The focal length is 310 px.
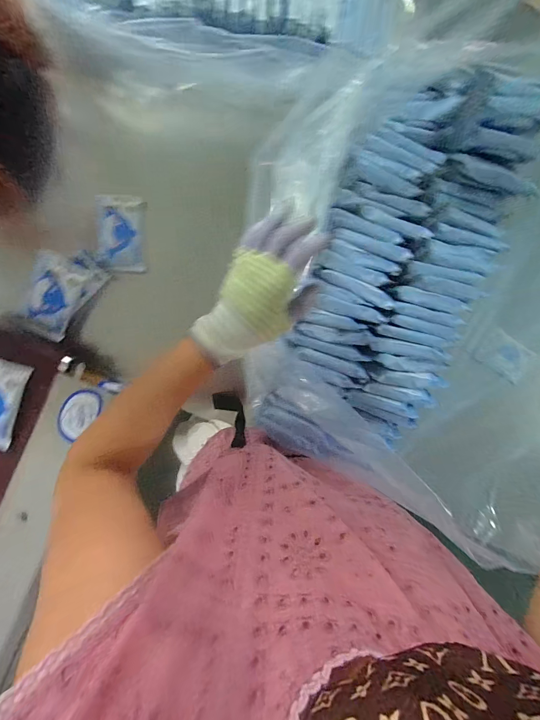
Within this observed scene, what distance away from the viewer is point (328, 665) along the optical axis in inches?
6.17

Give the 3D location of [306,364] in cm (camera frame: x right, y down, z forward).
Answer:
(5.4, 0.7, 46.1)

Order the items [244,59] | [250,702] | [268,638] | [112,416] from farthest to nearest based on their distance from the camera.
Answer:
[244,59], [112,416], [268,638], [250,702]

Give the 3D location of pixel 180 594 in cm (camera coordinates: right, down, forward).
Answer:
(-5.3, 13.8, 18.4)

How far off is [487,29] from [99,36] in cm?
56.0

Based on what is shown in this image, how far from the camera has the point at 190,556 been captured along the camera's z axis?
0.656 ft

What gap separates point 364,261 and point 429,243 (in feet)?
0.32

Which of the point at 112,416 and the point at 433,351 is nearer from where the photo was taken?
the point at 112,416

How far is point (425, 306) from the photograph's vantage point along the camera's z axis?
48.8 cm

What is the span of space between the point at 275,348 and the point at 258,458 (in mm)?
171

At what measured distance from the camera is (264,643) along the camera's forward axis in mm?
178

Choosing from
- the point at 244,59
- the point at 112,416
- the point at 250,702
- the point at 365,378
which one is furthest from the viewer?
the point at 244,59

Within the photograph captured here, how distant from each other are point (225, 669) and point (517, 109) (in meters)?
0.63

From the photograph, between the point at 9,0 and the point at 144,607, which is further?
the point at 9,0

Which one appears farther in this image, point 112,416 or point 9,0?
point 9,0

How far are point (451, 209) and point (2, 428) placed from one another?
0.80 meters

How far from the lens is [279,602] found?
201mm

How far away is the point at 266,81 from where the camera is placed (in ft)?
1.72

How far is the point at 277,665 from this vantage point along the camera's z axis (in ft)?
0.55

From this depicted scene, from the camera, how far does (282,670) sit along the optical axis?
0.16m

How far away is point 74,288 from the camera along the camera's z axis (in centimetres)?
56.6

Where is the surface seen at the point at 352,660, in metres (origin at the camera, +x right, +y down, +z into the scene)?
(0.041, 0.152, 0.157)

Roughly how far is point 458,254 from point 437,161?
13.8cm
